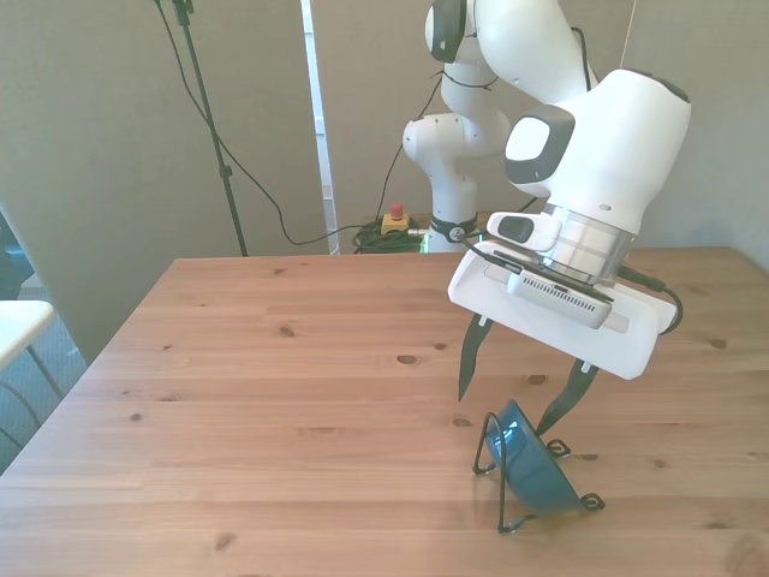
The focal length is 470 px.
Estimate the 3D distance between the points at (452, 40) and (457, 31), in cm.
1.7
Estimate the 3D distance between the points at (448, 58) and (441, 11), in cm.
7.1
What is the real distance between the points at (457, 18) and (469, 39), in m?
0.039
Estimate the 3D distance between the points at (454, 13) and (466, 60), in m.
0.084
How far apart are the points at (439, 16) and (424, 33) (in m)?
0.045
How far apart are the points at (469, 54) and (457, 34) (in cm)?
5.1
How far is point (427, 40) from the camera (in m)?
0.770
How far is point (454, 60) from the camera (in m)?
0.783
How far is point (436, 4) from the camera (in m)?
0.733
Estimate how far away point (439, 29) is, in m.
0.735
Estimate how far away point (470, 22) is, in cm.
71.2
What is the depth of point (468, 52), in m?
0.759
